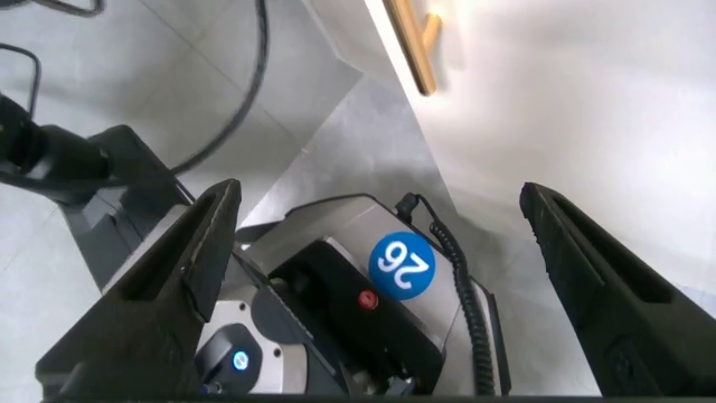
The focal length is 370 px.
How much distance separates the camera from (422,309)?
56.0 cm

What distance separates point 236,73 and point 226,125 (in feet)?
0.381

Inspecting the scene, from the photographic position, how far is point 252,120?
76.8cm

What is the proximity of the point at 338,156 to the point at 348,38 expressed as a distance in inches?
10.29

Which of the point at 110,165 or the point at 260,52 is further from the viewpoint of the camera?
the point at 260,52

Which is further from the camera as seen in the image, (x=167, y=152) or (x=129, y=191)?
(x=167, y=152)

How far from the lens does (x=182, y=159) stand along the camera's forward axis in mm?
743

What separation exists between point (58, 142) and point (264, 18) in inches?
16.07

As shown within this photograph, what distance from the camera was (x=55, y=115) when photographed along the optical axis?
56.9 cm

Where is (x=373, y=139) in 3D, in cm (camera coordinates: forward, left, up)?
(86.1, -3.6, 14.3)

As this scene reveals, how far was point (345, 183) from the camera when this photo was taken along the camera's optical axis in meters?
0.843

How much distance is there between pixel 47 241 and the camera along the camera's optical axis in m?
0.647

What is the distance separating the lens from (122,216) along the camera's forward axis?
40.9 centimetres

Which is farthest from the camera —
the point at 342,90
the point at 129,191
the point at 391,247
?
the point at 342,90

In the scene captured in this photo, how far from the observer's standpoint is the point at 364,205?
0.615 metres

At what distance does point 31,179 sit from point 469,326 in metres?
0.587

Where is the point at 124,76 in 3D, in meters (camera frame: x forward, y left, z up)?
(0.581, 0.378, 0.199)

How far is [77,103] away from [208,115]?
206mm

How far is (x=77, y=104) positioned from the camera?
0.567 m

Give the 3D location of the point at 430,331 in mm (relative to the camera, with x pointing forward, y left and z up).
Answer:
(552, -111, -203)

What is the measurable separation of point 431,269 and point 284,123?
0.474 m

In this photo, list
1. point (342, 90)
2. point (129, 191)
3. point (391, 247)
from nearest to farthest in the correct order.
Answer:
point (129, 191)
point (391, 247)
point (342, 90)
